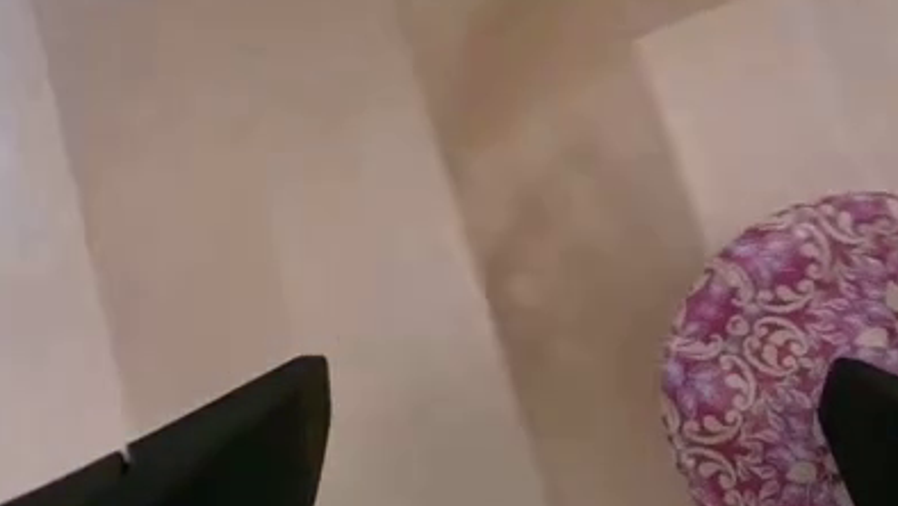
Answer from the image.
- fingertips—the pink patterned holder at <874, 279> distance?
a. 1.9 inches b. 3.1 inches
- a. 1.9 inches
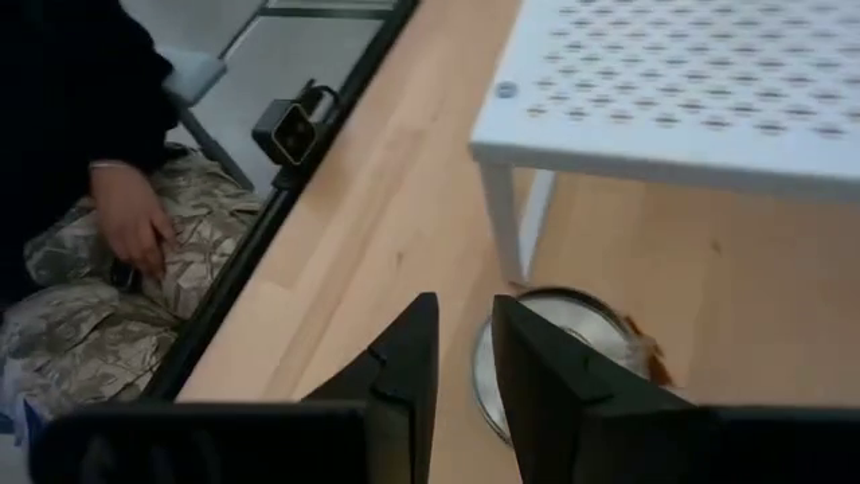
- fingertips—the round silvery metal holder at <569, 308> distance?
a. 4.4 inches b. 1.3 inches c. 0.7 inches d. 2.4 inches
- a. 4.4 inches
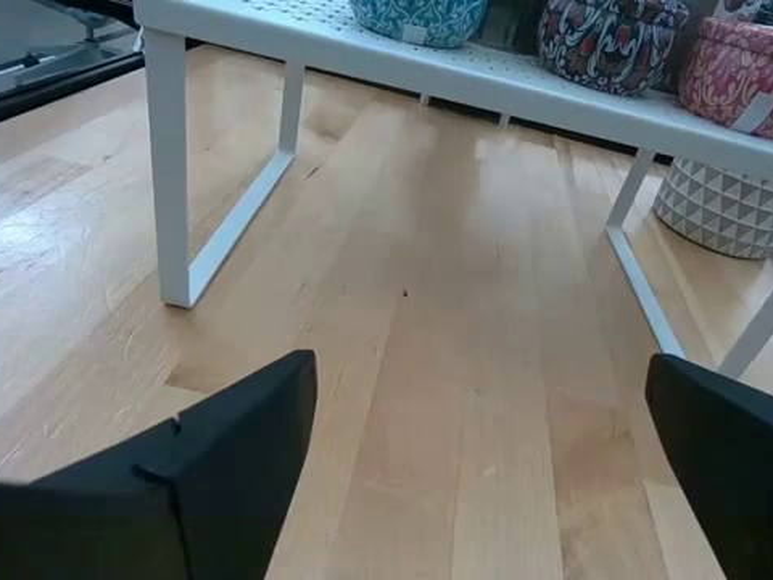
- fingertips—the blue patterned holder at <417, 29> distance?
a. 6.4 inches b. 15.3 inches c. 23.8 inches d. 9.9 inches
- a. 6.4 inches
